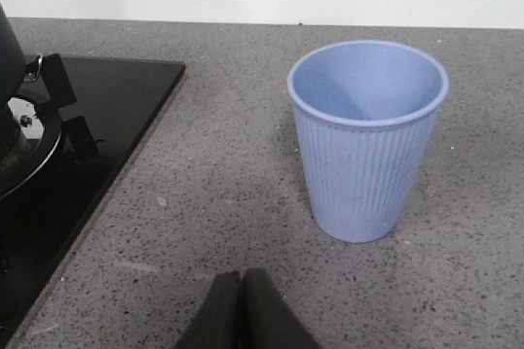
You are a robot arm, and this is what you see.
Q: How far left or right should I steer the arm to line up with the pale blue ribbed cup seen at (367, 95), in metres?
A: right by 0.08 metres
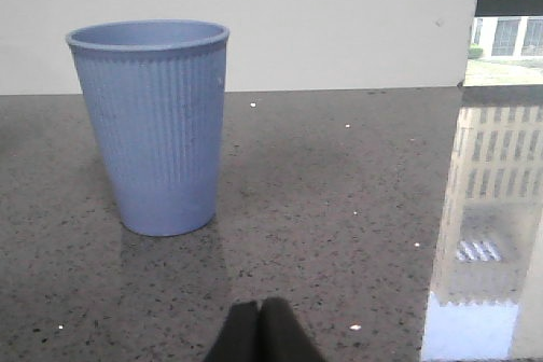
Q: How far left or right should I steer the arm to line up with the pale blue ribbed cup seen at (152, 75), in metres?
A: left by 0.05 metres
